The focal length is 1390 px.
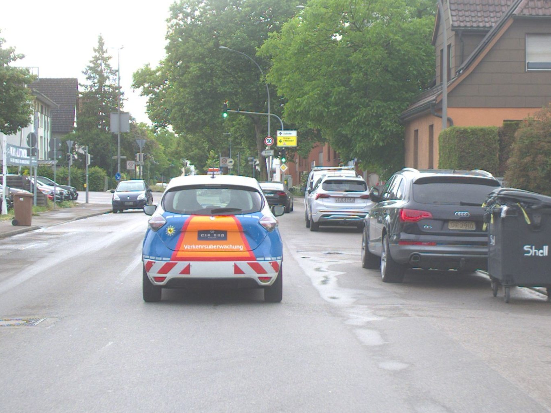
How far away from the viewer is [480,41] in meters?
45.0

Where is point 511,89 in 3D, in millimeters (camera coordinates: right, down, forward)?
(7180, -3551, 42383)

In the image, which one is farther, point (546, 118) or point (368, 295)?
point (546, 118)

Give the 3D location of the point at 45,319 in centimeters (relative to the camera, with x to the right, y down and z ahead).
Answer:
(-261, 127, 1567)

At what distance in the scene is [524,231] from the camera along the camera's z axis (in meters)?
17.8

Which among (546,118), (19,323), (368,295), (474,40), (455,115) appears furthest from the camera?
(474,40)

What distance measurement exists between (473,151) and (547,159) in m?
3.28

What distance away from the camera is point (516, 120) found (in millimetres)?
42474

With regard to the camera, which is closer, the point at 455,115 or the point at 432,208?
the point at 432,208

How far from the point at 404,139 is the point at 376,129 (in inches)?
41.7

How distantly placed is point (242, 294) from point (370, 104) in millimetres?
35595

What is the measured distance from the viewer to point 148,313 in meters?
15.9

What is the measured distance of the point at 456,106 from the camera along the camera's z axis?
137ft

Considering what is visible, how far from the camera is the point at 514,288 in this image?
1783 cm

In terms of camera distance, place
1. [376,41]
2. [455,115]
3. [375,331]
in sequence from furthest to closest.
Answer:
[376,41] → [455,115] → [375,331]

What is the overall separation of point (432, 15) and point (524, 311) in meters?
39.6

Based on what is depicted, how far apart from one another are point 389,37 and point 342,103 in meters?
3.32

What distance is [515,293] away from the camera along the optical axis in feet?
58.5

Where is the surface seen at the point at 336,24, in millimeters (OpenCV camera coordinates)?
(2236, -6631, 50991)

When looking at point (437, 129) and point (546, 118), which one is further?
point (437, 129)

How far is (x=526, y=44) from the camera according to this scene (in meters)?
42.4

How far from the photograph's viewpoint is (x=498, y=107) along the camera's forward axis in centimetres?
4244

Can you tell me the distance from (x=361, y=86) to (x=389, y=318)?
124 ft
